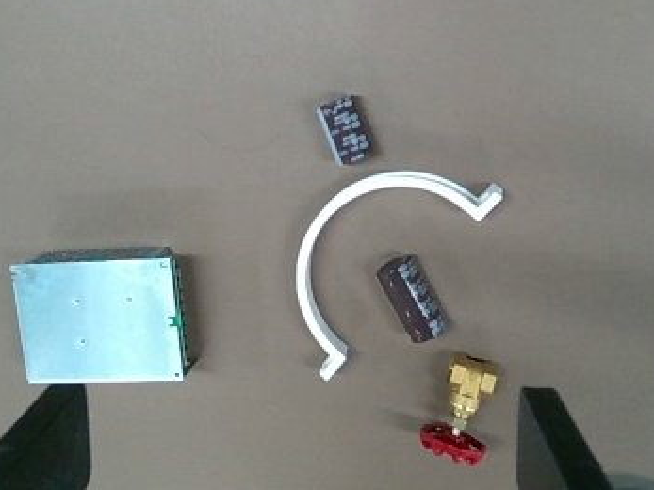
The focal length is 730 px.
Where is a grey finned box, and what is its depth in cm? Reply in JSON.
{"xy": [98, 311], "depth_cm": 56.3}
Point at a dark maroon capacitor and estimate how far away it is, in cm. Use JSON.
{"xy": [408, 289], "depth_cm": 54.6}
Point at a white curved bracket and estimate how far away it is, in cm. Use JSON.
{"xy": [479, 204], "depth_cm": 53.8}
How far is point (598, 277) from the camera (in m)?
0.558
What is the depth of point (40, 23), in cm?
57.4
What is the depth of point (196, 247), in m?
0.587
